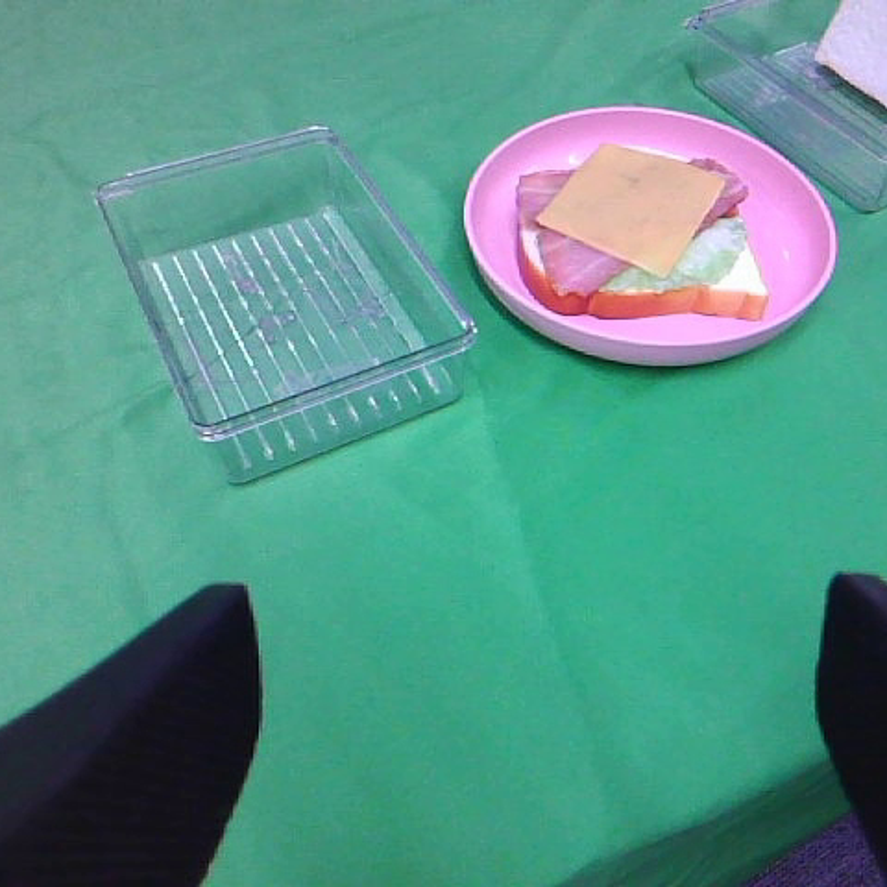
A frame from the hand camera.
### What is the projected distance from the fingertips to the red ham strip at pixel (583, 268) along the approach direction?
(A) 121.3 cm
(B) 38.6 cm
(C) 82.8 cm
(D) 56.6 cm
B

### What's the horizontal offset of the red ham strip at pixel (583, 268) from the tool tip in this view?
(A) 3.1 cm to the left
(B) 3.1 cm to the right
B

